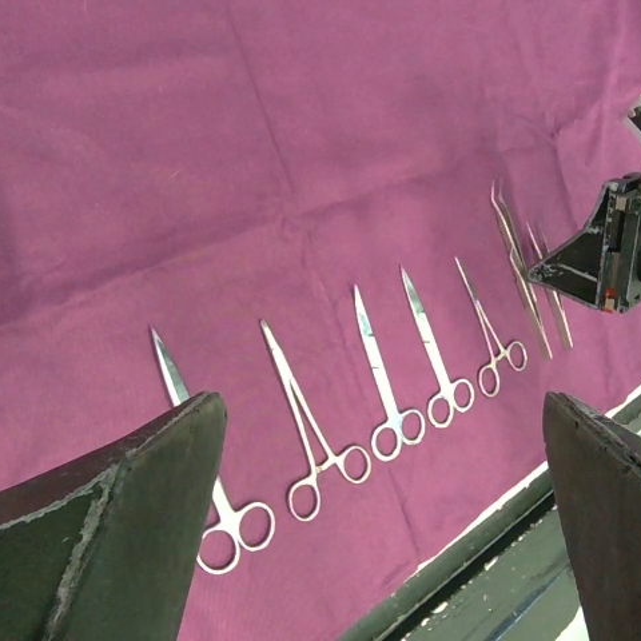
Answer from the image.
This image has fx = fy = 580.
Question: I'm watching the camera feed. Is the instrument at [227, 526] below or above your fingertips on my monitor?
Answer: Below.

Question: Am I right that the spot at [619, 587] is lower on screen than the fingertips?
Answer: Yes.

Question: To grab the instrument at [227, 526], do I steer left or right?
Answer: Left.

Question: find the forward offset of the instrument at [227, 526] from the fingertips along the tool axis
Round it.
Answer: 5 cm.

